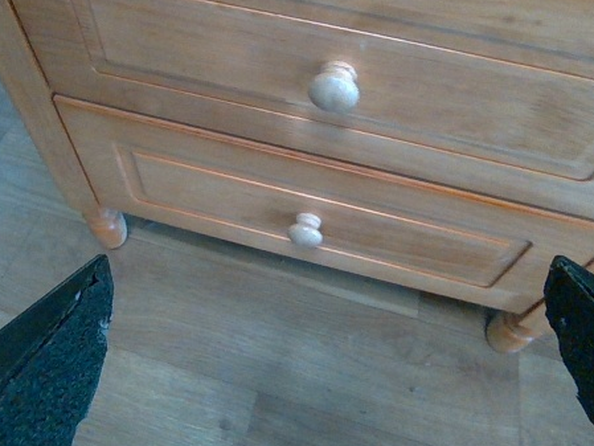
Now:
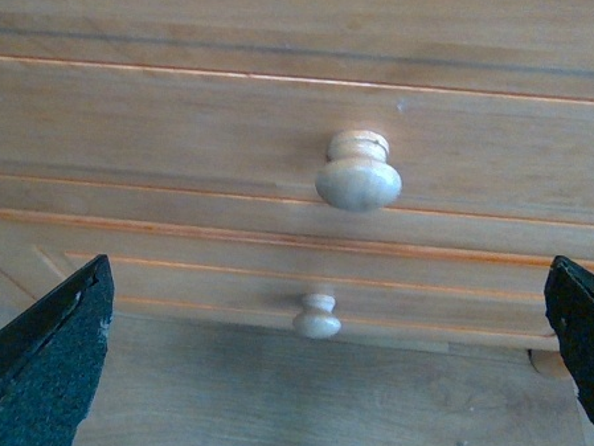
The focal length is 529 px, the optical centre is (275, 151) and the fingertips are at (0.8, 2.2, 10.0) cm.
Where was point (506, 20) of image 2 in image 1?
out of view
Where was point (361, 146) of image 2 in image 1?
[338, 69]
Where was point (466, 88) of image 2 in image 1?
[399, 36]
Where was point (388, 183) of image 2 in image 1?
[349, 89]
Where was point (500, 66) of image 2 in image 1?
[417, 24]
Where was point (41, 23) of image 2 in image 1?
out of view
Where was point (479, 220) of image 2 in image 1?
[419, 148]
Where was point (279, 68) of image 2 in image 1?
[295, 12]
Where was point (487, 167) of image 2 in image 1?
[418, 99]
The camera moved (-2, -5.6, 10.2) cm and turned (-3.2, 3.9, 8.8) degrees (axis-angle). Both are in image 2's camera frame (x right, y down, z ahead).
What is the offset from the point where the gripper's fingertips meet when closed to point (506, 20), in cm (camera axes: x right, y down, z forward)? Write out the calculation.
In image 1: out of view, so can't triangulate
Estimated depth: about 11.8 cm
Right of the camera = (x - centre x) * depth / focal length = (506 - 275) * 11.8 / 529 = 5.2 cm
Down from the camera = (y - centre y) * depth / focal length = (20 - 151) * 11.8 / 529 = -2.9 cm
From the fingertips = (right, down, depth) - fingertips = (5.2, -2.9, 11.8) - (0.8, 2.2, 10.0) = (4.4, -5.1, 1.8) cm
Between the fingers? no
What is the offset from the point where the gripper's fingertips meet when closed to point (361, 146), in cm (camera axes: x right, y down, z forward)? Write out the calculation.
In image 1: (338, 69)
Lens distortion: small
With the camera's turn undone = (338, 69) rotated by (3.2, -3.9, -8.8) degrees = (287, 33)
Disparity in y = 33 - 146 = -113 px
Pixels from centre = 33 - 151 = -118 px
Depth = (focal length * move down - pixels from centre * move ahead) / disparity = (529 * (-5.6) - (-118) * 10.2) / (-113) = (-2962.4 - (-1203.6)) / (-113) = -1758.8 / (-113) = 15.6 cm
Right of the camera = (x - centre x) * depth / focal length = (361 - 275) * 15.6 / 529 = 2.5 cm
Down from the camera = (y - centre y) * depth / focal length = (146 - 151) * 15.6 / 529 = -0.1 cm
From the fingertips = (right, down, depth) - fingertips = (2.5, -0.1, 15.6) - (0.8, 2.2, 10.0) = (1.7, -2.3, 5.6) cm
Between the fingers? no
